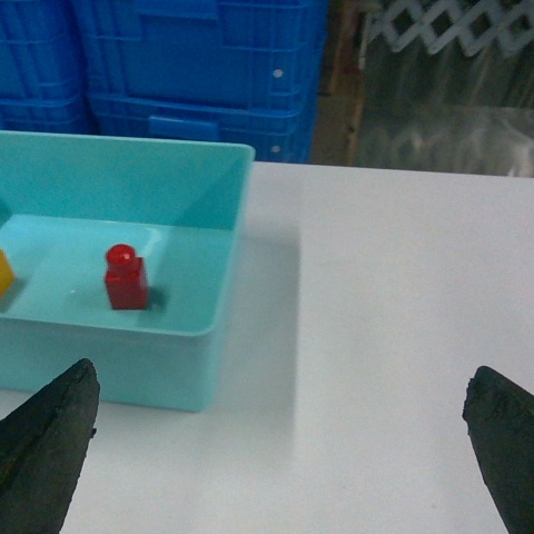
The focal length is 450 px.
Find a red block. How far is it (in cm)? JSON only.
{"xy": [125, 280], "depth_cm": 37.3}
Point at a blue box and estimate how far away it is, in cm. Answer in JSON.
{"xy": [38, 206], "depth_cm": 49.3}
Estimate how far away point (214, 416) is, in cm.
32.8
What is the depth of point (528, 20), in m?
1.27
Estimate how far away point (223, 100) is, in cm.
61.3
